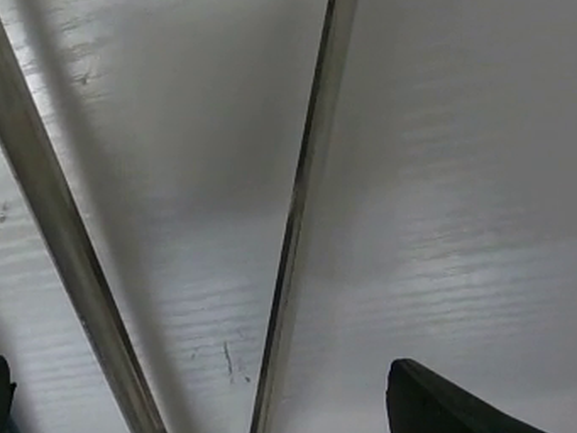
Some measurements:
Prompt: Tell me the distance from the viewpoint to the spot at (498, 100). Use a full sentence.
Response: The scene depth at the spot at (498, 100) is 6.2 inches.

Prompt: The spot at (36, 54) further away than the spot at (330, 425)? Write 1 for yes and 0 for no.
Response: 0

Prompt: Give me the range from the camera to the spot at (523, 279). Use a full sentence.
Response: The spot at (523, 279) appears at a camera distance of 6.8 inches.

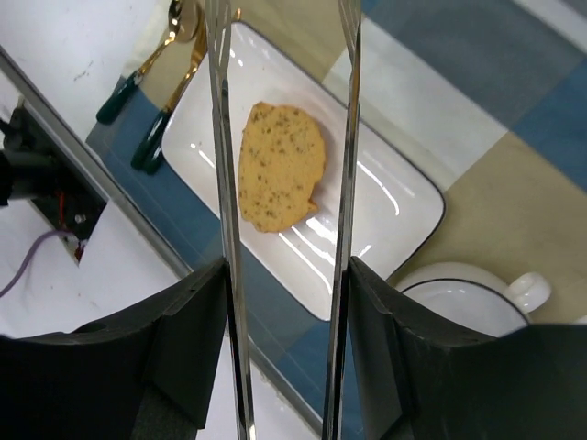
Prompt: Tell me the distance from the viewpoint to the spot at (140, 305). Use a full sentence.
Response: The scene depth at the spot at (140, 305) is 3.6 inches.

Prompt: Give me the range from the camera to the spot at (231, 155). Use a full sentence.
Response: The spot at (231, 155) appears at a camera distance of 13.7 inches.

